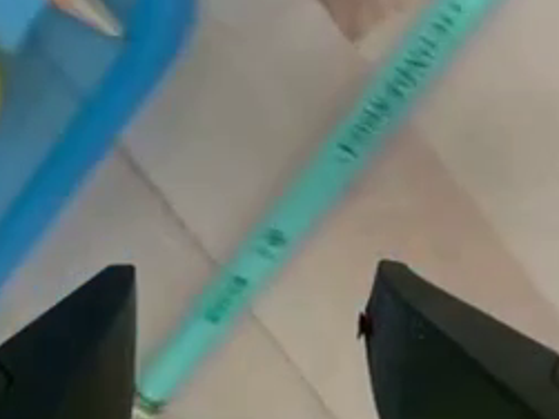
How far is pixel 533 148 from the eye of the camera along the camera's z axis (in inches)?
4.71

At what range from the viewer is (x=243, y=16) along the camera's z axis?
12.1 centimetres

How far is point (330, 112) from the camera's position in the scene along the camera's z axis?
12.3cm

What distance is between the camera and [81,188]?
133 millimetres

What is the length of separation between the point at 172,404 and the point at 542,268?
0.071 metres

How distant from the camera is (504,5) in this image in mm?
115

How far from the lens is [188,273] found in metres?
0.134

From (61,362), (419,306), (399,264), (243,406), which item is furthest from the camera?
(243,406)

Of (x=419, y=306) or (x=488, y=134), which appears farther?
(x=488, y=134)

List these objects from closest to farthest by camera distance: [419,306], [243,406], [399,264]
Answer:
[419,306], [399,264], [243,406]

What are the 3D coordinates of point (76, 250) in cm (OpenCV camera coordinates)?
(-3.9, 0.8, 13.6)

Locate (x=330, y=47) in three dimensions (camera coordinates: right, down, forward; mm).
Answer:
(8, -27, 120)

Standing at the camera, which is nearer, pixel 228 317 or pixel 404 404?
pixel 404 404

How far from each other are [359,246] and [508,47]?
0.040 meters

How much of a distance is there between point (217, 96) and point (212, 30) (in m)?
0.011

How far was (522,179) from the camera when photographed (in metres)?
0.121

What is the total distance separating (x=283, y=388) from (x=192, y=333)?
0.064 ft

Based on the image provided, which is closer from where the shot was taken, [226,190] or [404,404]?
[404,404]

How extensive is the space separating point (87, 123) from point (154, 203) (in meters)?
0.019

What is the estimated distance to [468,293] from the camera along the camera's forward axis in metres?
0.127

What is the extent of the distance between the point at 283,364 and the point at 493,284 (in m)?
0.039

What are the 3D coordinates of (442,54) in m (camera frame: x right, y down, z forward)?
(0.025, -0.025, 0.118)

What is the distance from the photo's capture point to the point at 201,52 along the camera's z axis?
123 millimetres
